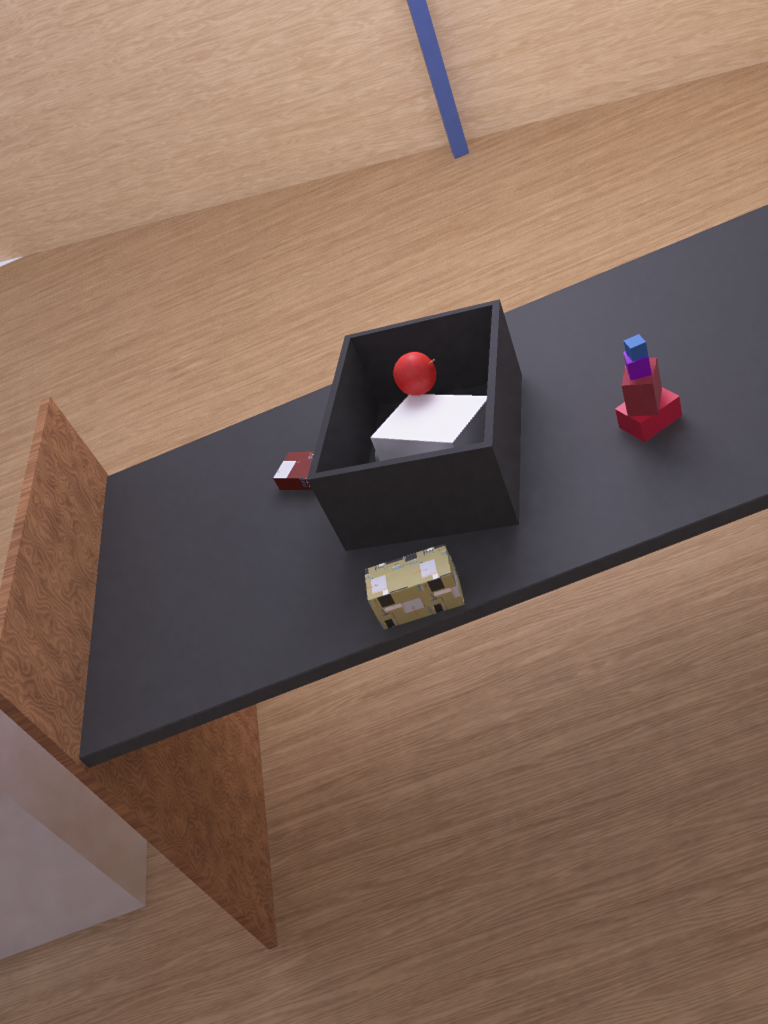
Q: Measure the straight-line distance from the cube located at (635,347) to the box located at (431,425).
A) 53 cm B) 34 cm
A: B) 34 cm
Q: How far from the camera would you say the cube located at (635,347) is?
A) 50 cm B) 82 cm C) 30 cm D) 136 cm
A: D) 136 cm
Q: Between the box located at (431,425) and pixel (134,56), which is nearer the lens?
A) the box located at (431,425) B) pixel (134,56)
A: A) the box located at (431,425)
